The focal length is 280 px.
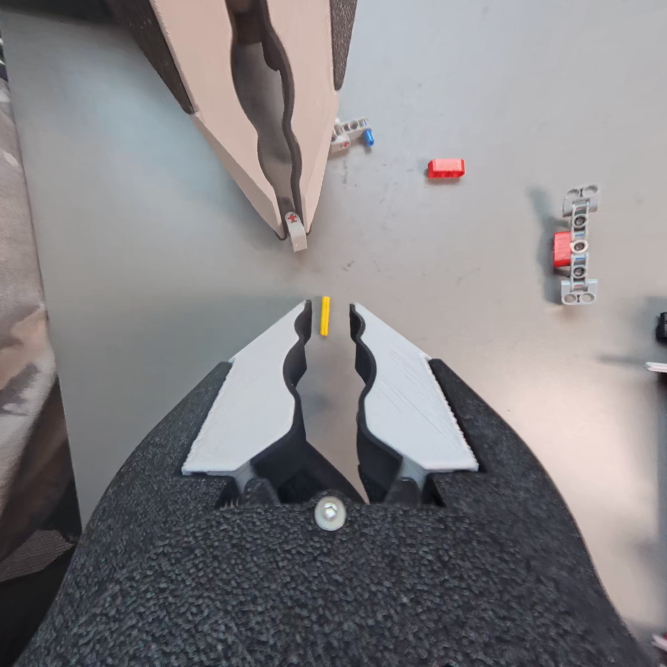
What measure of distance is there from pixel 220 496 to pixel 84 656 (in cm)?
2.5

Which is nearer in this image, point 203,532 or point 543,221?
point 203,532

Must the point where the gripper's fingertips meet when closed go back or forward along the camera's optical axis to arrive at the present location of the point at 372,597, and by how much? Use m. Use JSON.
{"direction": "back", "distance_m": 0.111}

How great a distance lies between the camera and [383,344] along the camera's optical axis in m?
0.103

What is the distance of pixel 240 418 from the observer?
2.94 inches

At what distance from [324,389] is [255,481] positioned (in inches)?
4.26

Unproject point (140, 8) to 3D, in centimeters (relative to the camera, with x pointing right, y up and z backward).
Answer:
(-6.5, 11.0, -9.5)

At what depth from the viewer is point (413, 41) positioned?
0.191 metres

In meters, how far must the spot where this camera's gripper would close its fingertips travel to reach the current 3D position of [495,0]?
0.252

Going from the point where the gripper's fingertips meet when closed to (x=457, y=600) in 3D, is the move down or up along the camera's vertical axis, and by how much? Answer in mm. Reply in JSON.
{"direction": "down", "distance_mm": 54}

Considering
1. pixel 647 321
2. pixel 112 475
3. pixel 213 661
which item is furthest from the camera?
pixel 647 321

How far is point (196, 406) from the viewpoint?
0.256ft

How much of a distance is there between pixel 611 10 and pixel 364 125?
20.8cm

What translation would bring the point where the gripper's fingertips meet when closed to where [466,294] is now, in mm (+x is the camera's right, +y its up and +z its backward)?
(84, 11, -25)

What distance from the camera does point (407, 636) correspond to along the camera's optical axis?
0.039 meters

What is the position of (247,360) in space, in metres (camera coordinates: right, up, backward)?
(-0.029, -0.009, -0.096)

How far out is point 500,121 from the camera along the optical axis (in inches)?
7.45

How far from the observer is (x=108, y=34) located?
0.180 m

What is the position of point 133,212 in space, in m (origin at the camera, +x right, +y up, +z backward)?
(-0.122, 0.074, -0.171)

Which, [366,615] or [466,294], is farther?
[466,294]

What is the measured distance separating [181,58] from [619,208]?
26.3 cm

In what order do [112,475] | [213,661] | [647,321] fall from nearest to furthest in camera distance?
[213,661] < [112,475] < [647,321]

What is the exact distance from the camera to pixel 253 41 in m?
0.153

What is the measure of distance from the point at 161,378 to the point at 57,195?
128 mm

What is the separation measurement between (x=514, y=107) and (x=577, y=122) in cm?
4.5

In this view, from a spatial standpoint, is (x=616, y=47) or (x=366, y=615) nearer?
(x=366, y=615)

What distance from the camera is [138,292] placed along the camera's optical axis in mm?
167
